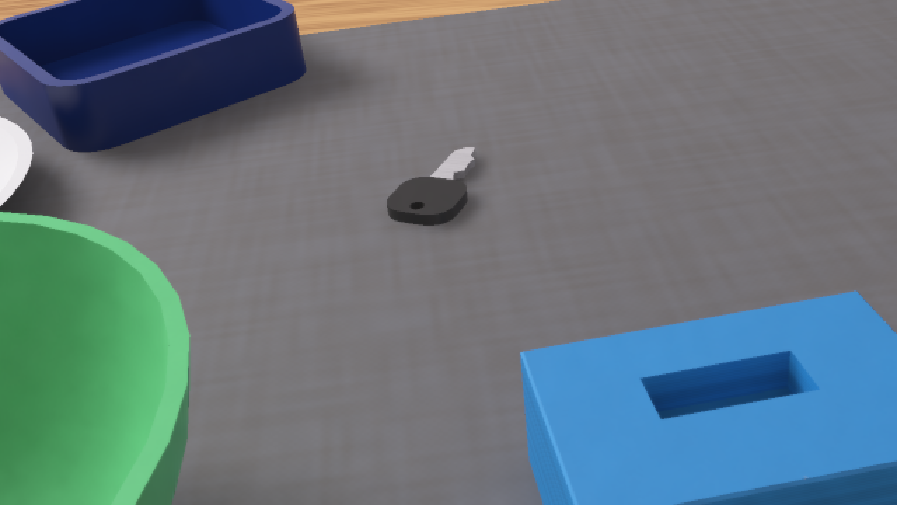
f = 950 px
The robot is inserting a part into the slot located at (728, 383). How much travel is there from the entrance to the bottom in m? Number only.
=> 0.008
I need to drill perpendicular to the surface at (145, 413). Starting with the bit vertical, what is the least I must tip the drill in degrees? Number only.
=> 58
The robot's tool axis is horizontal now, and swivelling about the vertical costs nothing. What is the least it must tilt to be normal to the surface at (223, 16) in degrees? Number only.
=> 0
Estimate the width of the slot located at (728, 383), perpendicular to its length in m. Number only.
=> 0.010
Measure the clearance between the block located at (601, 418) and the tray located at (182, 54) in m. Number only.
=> 0.201
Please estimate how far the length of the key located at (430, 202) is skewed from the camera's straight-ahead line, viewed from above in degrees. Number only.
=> 29
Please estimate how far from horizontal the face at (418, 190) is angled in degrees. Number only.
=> 0
